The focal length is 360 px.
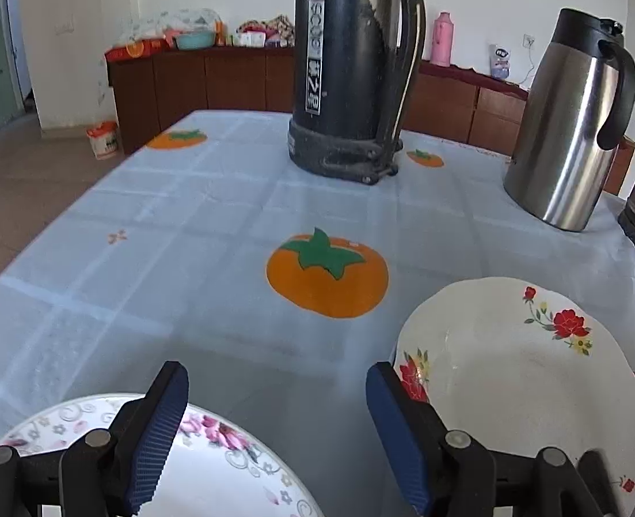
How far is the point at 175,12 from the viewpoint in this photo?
1.887 metres

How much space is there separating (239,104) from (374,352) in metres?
2.128

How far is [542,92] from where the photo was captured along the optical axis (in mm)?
315

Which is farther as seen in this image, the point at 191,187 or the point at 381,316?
the point at 191,187

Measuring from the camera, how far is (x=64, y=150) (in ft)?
8.192

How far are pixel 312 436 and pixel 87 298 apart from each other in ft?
0.599

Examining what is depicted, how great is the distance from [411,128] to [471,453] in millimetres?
2085

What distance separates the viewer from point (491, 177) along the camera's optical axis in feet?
1.429

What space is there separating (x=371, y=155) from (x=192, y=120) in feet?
1.082

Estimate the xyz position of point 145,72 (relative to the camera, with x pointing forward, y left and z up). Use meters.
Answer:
(1.920, 1.101, 1.265)

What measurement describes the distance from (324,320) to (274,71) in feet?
6.574

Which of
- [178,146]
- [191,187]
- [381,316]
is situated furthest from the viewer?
[178,146]

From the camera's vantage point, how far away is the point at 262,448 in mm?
124

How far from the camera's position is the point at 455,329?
188 mm

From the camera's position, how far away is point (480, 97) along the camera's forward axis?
5.617 ft

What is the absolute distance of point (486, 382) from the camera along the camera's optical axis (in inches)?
7.19

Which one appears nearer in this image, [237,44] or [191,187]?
[191,187]

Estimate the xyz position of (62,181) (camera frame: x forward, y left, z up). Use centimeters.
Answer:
(204.7, 183.1, 59.6)

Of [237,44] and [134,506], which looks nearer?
[134,506]

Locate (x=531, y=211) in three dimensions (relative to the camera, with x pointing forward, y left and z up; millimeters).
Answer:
(367, -258, 58)

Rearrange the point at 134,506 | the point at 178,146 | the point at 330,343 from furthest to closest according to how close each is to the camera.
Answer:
1. the point at 178,146
2. the point at 330,343
3. the point at 134,506

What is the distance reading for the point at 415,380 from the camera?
0.157 metres

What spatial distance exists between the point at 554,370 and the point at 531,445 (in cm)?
5.5
